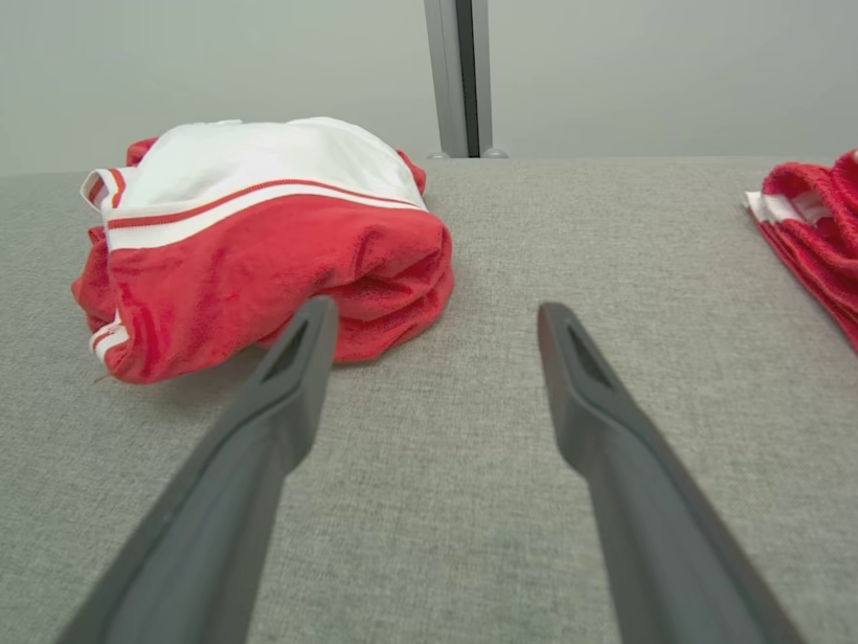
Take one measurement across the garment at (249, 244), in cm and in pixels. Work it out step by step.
Real size: about 15.4 cm
Opposite edges: (87, 261), (443, 224)
Apparent size = sqrt((443 - 87)^2 + (261 - 224)^2) = 358 px
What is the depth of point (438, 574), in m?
0.144
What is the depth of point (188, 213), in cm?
19.2
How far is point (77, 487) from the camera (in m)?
0.179
